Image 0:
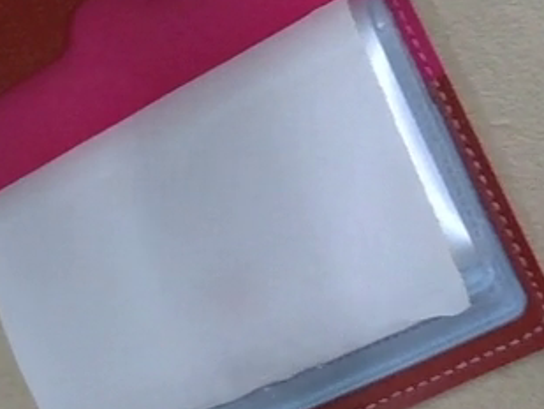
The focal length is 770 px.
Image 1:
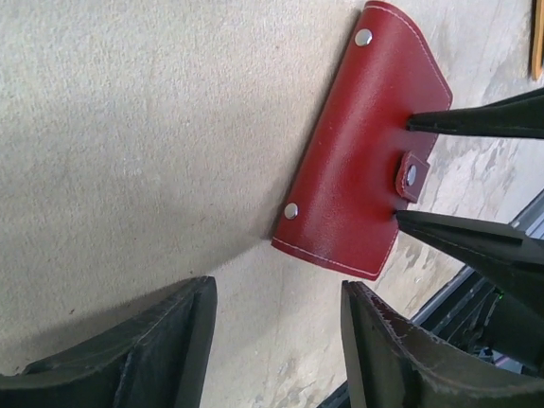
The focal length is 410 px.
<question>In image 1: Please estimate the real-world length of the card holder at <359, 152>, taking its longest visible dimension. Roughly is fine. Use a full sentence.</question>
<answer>The overall length of the card holder at <359, 152> works out to 11cm.</answer>
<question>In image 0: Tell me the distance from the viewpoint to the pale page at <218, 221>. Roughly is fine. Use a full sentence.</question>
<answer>In camera coordinates, the pale page at <218, 221> has a depth of 15cm.</answer>
